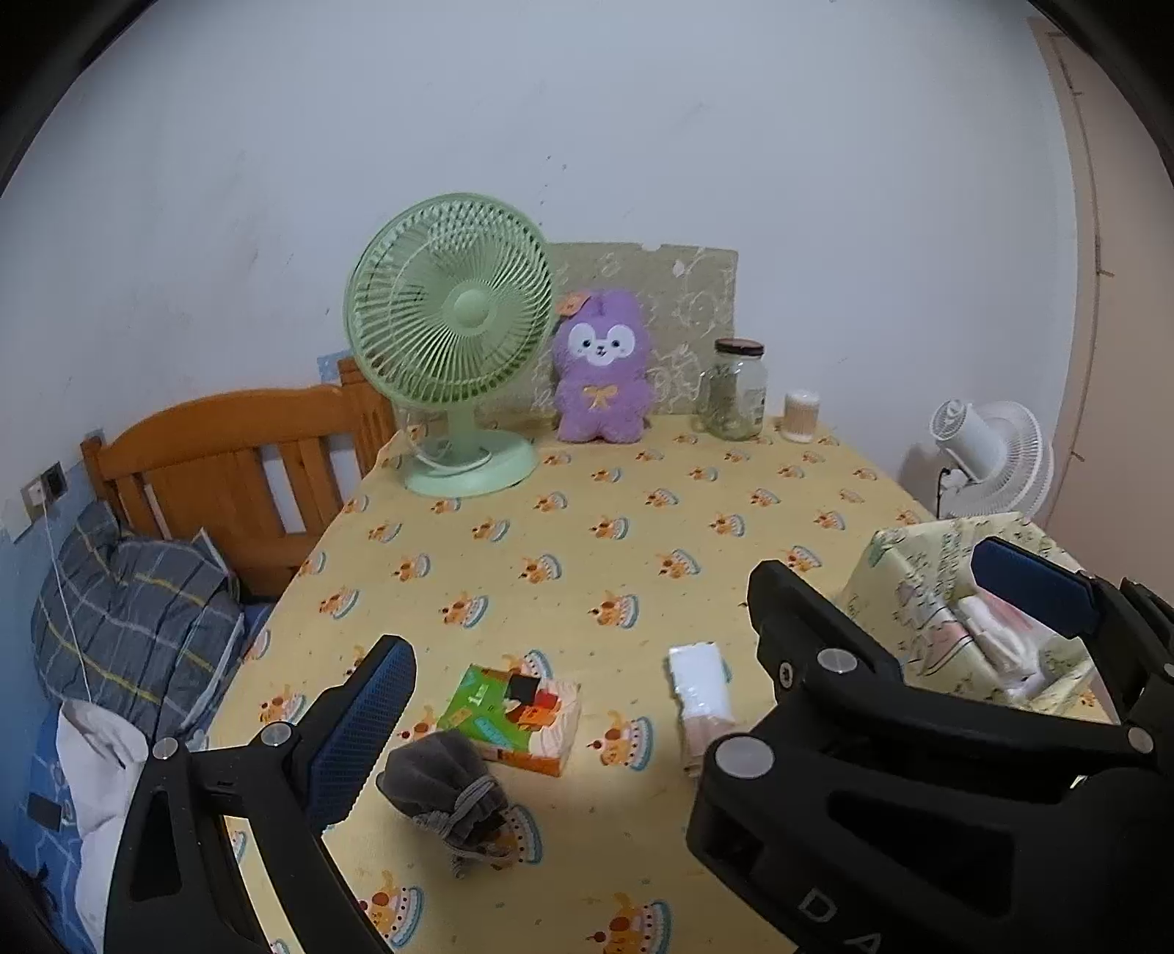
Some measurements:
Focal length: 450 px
Question: Pushed sideways the short way to the frame's border, which border does the small cotton swab container at [800, 415] hit, left or right?
Answer: right

Question: Counting pixel columns from the left edge, does the small cotton swab container at [800, 415] come before the middle column?
Answer: no

Question: If this picture were rotated 90 degrees clockwise, which of the grey drawstring pouch at [448, 789] or the green desk fan at [452, 331] would be further left?
Answer: the grey drawstring pouch

